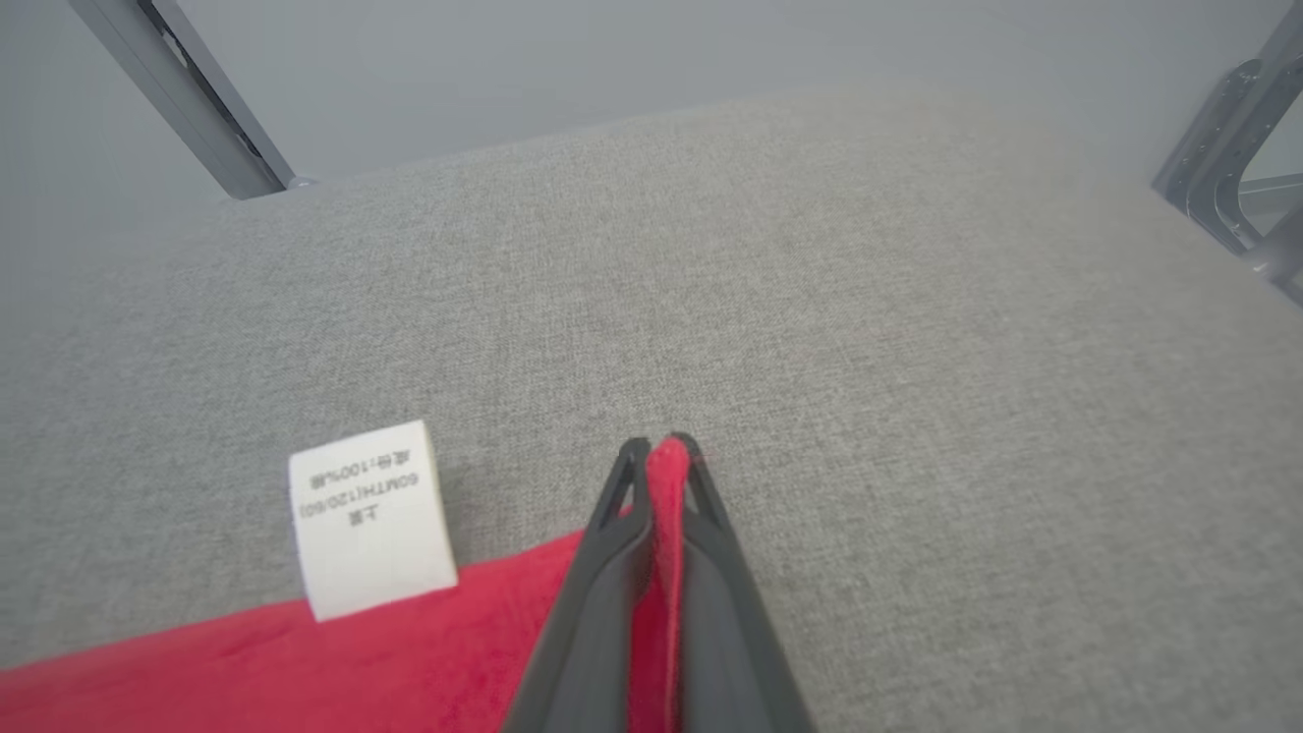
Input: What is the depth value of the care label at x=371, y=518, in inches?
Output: about 3.5 in
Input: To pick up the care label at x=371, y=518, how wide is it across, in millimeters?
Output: about 25 mm
